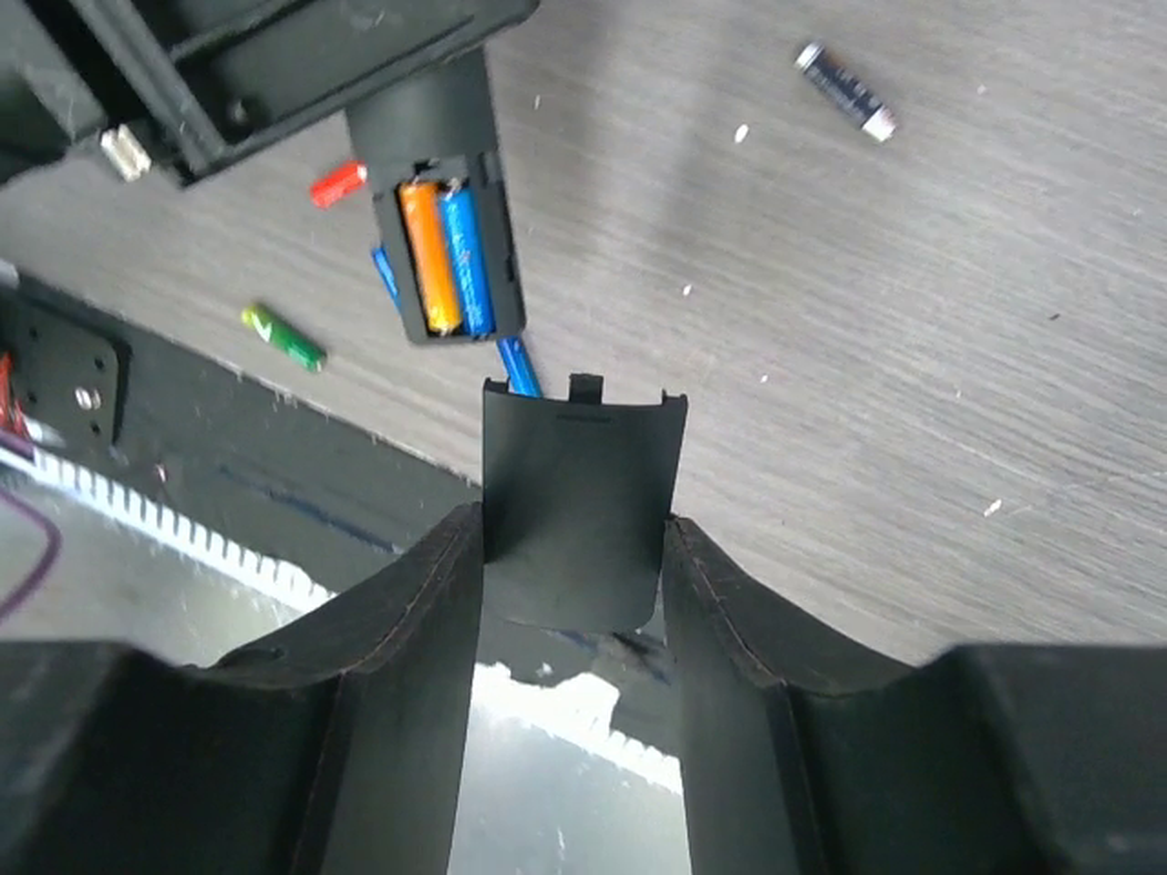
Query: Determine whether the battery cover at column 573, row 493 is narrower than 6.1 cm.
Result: Yes.
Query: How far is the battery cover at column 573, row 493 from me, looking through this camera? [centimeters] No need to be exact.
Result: 14
